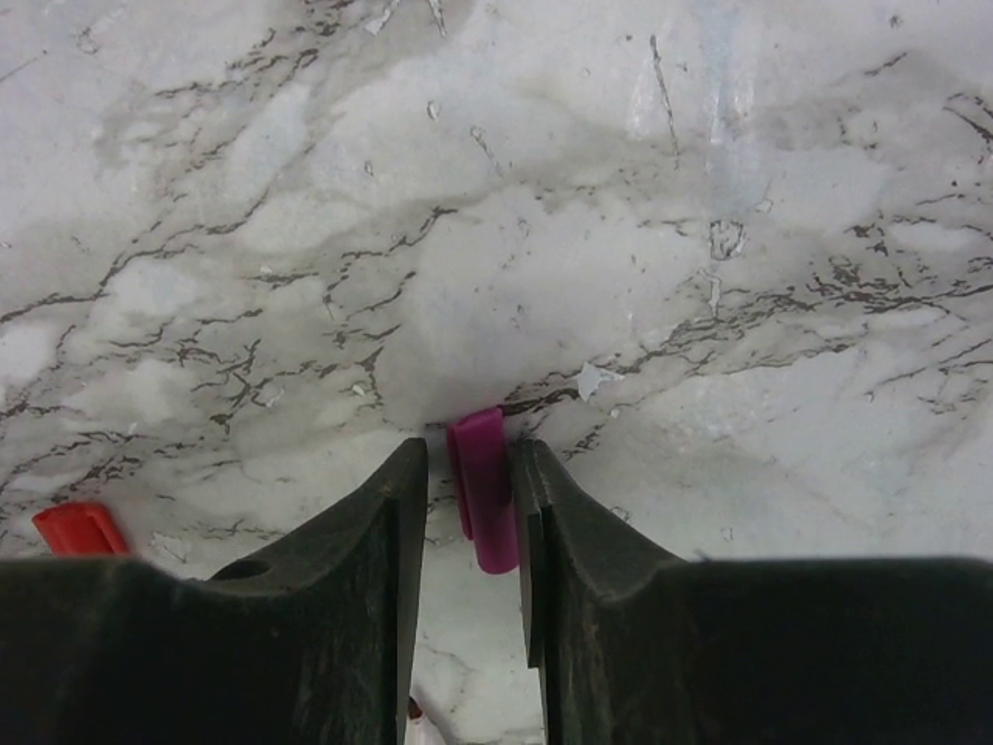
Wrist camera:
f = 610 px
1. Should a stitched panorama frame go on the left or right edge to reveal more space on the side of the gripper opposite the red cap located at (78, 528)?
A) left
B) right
B
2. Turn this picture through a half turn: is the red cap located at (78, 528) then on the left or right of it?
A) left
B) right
B
